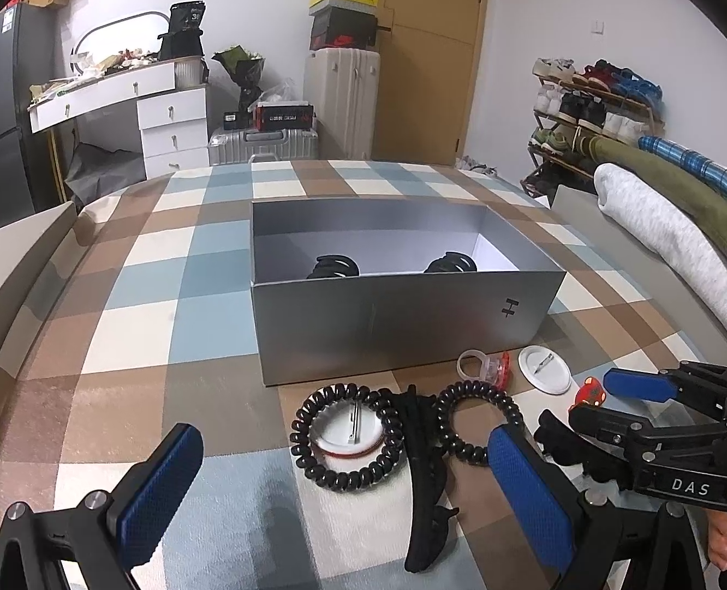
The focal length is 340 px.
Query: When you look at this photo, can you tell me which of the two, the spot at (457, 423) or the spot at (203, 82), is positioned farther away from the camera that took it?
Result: the spot at (203, 82)
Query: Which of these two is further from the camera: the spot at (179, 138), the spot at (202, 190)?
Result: the spot at (179, 138)
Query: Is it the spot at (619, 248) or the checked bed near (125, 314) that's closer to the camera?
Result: the checked bed near (125, 314)
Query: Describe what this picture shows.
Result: Gripper jaws with blue pads reach toward black coiled hair ties, round white pin badges and other small items in front of an open grey box on a checked cloth, with drawers, suitcases and a shoe rack in the room behind.
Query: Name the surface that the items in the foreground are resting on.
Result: A checked cloth in brown, blue and white
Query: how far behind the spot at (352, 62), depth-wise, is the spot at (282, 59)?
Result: 9.1 inches
